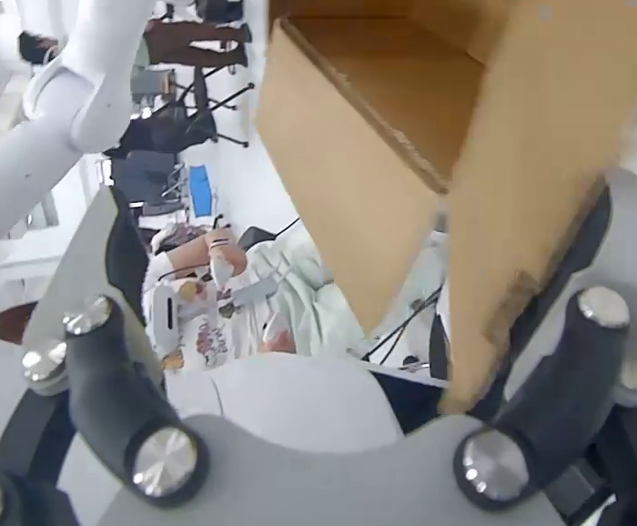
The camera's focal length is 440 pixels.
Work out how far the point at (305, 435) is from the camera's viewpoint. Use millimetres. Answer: ~463 millimetres
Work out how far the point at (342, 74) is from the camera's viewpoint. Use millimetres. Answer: ~322 millimetres
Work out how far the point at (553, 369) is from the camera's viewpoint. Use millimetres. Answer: ~73 millimetres
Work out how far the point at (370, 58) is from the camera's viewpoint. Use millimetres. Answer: ~350 millimetres
